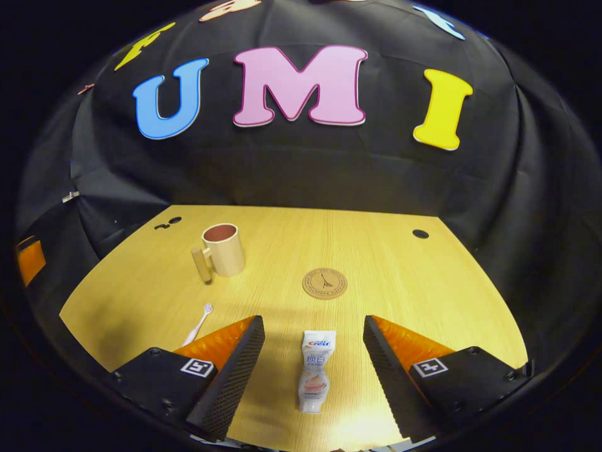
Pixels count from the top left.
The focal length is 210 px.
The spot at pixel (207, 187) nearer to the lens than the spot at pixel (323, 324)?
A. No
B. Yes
A
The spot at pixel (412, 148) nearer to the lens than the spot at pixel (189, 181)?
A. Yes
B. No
A
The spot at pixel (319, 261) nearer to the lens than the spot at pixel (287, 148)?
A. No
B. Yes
B
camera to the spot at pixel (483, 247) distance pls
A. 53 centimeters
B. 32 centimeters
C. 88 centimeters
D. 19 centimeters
A
